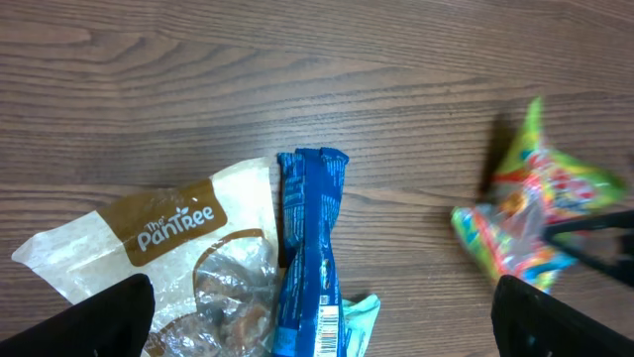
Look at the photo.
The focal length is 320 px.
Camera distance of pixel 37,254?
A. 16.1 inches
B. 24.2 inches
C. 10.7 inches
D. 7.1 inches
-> D
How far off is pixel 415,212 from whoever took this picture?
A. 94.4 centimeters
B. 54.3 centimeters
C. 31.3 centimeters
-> C
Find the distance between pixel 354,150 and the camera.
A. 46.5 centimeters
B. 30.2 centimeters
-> B
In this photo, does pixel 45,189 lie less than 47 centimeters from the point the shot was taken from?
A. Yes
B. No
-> A
